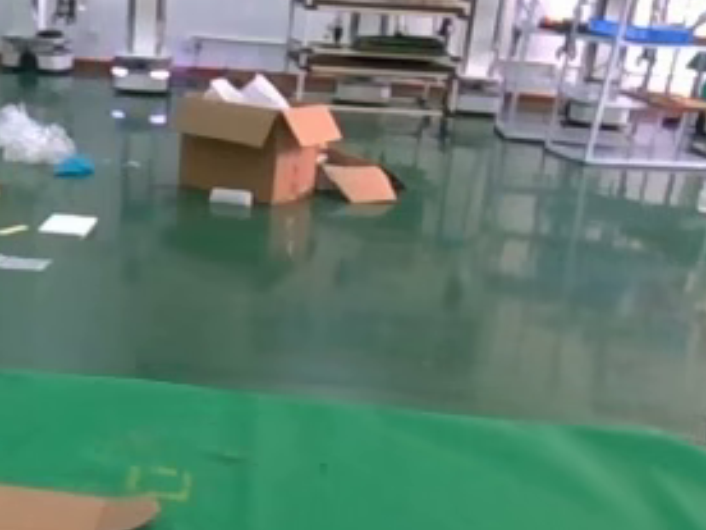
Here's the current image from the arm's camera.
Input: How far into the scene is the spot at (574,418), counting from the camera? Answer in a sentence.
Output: The camera sees the spot at (574,418) at a depth of 2.68 m.
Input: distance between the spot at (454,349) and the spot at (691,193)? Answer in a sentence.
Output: A straight line from the spot at (454,349) to the spot at (691,193) would be 2.36 m long.
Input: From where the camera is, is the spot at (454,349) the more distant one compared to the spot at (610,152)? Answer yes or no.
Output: no
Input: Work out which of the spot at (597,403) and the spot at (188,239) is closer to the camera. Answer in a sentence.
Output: Weighing the spot at (597,403) against the spot at (188,239) for camera distance, the nearer is the spot at (597,403).
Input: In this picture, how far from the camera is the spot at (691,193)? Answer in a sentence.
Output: Relative to the camera, the spot at (691,193) sits at a depth of 4.95 m.
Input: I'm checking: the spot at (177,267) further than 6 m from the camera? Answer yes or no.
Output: no
